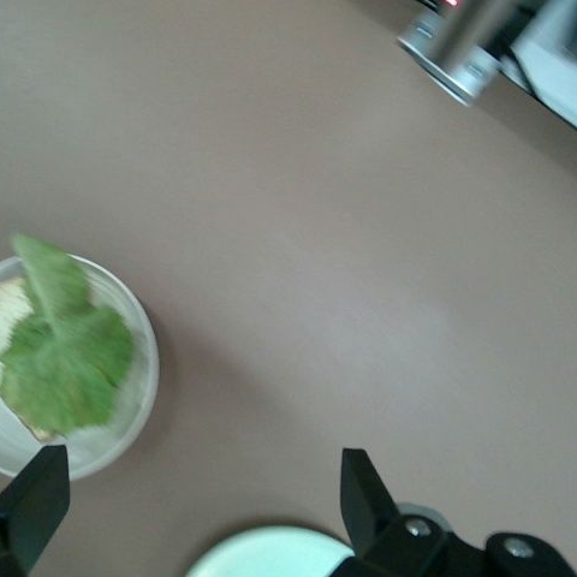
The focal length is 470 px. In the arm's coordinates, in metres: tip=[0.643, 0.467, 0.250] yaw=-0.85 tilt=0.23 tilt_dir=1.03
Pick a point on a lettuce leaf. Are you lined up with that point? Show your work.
Lettuce leaf: at (66, 357)
Going straight down, the gripper lands at: (246, 386)
Error right in the image ≈ -0.150 m
Error up in the image ≈ 0.028 m
Image right, in the arm's axes = (cos(yaw), sin(yaw)) = (cos(-0.85), sin(-0.85)) = (0.660, -0.751)
Image up, in the arm's axes = (-sin(yaw), cos(yaw)) = (0.751, 0.660)
Move = error right × image right + error up × image up = -0.150 × (0.660, -0.751) + 0.028 × (0.751, 0.660) = (-0.078, 0.131) m
Goal = tip + move = (0.643, 0.467) + (-0.078, 0.131) = (0.565, 0.598) m
Length of the move = √((-0.078)² + 0.131²) = 0.152 m
Lined up (within 0.02 m)? 0.152 ≥ 0.02, so no
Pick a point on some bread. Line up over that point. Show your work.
Bread: at (5, 305)
Going straight down, the gripper lands at: (246, 386)
Error right in the image ≈ -0.215 m
Error up in the image ≈ 0.074 m
Image right, in the arm's axes = (cos(yaw), sin(yaw)) = (cos(-0.85), sin(-0.85)) = (0.660, -0.751)
Image up, in the arm's axes = (-sin(yaw), cos(yaw)) = (0.751, 0.660)
Move = error right × image right + error up × image up = -0.215 × (0.660, -0.751) + 0.074 × (0.751, 0.660) = (-0.086, 0.210) m
Goal = tip + move = (0.643, 0.467) + (-0.086, 0.210) = (0.557, 0.677) m
Length of the move = √((-0.086)² + 0.210²) = 0.227 m
Lined up before the move (within 0.02 m)? 0.227 ≥ 0.02, so no
